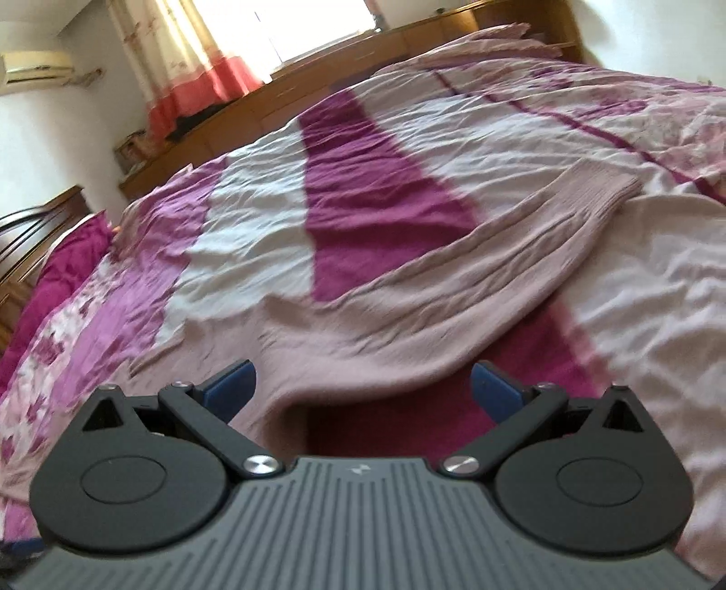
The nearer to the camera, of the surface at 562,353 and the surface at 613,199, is the surface at 562,353.
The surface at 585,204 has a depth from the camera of 241 mm.
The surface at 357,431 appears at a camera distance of 197 mm.
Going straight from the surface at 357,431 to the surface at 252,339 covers 147 mm.
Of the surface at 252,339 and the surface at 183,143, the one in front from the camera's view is the surface at 252,339.
